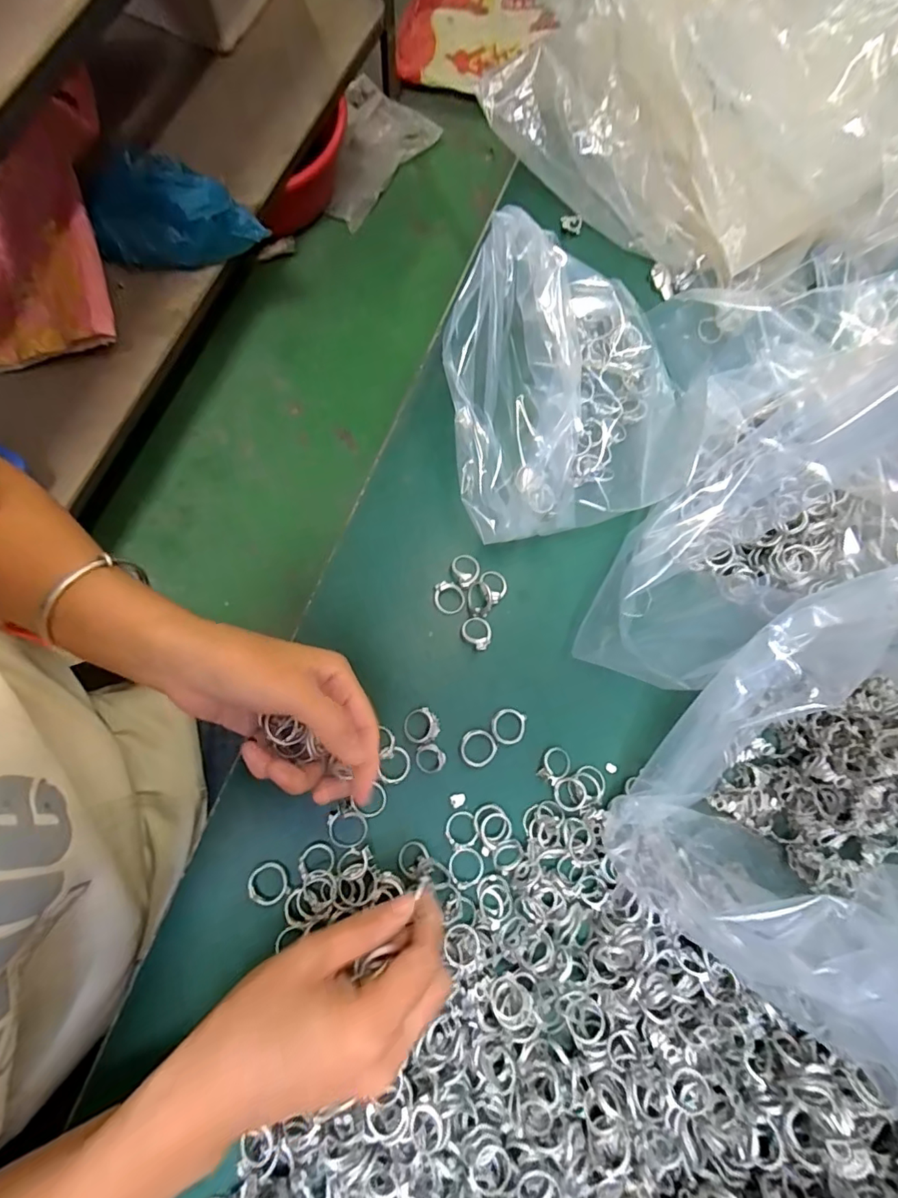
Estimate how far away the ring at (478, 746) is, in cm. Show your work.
Edge pixels: (478, 728), (478, 769)
True size ~ 2.6 cm
Size in pixels = 769 - 728 = 41 px
Focal length ~ 520 px
Distance from the camera = focal length * true size / size in pixels = 520 * 2.6 / 41 = 33.0 cm
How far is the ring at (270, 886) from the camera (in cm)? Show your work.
Edge pixels: (268, 861), (268, 907)
True size ~ 2.7 cm
Size in pixels = 907 - 861 = 46 px
Distance from the camera = focal length * true size / size in pixels = 520 * 2.7 / 46 = 30.5 cm
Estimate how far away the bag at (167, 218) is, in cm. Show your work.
Edge pixels: (93, 231), (269, 232)
True size ~ 30.0 cm
Size in pixels = sqrt((269 - 93)**2 + (232 - 231)**2) = 176 px
Distance from the camera = focal length * true size / size in pixels = 520 * 30.0 / 176 = 88.6 cm
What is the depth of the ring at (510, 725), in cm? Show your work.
Edge pixels: (508, 708), (508, 746)
True size ~ 2.5 cm
Size in pixels = 746 - 708 = 38 px
Distance from the camera = focal length * true size / size in pixels = 520 * 2.5 / 38 = 34.2 cm
